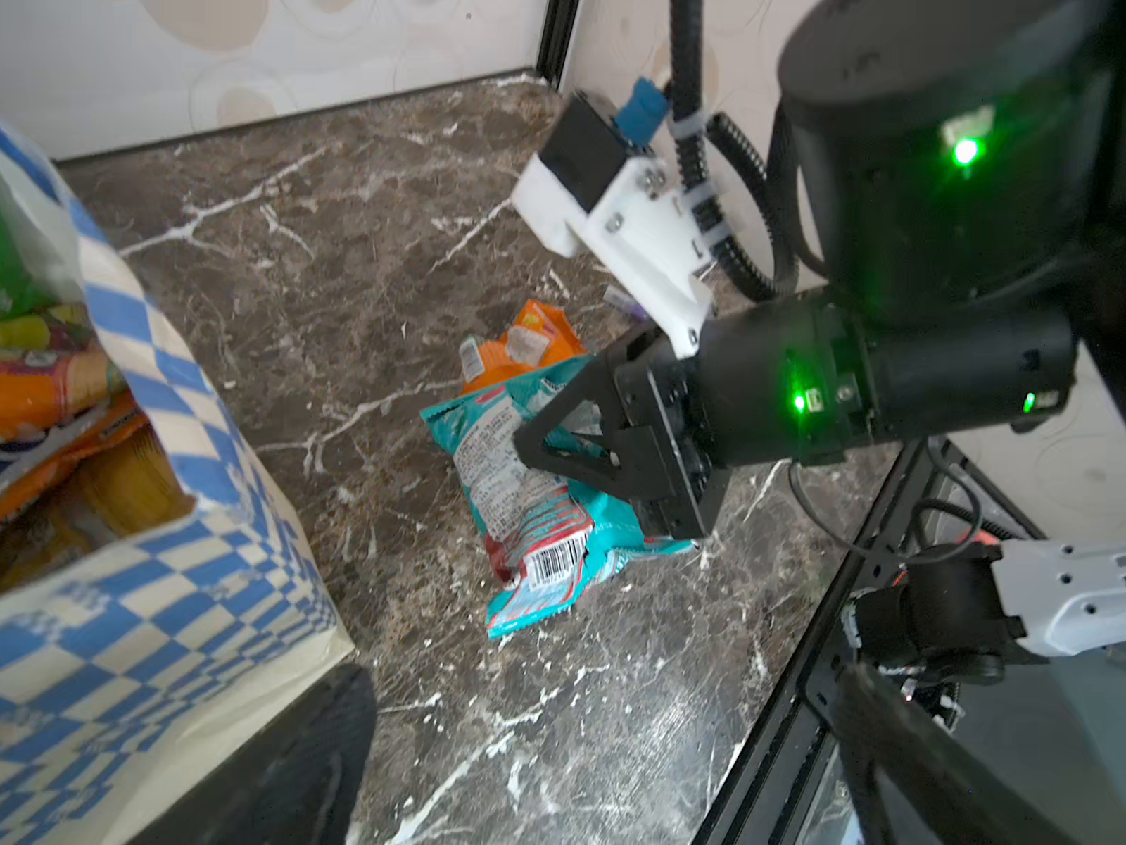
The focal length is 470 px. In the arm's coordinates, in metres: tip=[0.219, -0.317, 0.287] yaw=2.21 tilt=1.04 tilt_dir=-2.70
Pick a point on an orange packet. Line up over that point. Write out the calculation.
Orange packet: at (542, 341)
Spot straight below the gripper: (475, 711)
Error right in the image ≈ 0.015 m
Error up in the image ≈ 0.260 m
Image right, in the arm's axes = (cos(yaw), sin(yaw)) = (cos(2.21), sin(2.21)) = (-0.597, 0.803)
Image up, in the arm's axes = (-sin(yaw), cos(yaw)) = (-0.803, -0.597)
Move = error right × image right + error up × image up = 0.015 × (-0.597, 0.803) + 0.260 × (-0.803, -0.597) = (-0.218, -0.143) m
New position = tip + move = (0.219, -0.317) + (-0.218, -0.143) = (0.001, -0.460) m
Distance to move = √((-0.218)² + (-0.143)²) = 0.261 m
Lined up before moving (within 0.02 m)? 0.261 ≥ 0.02, so no
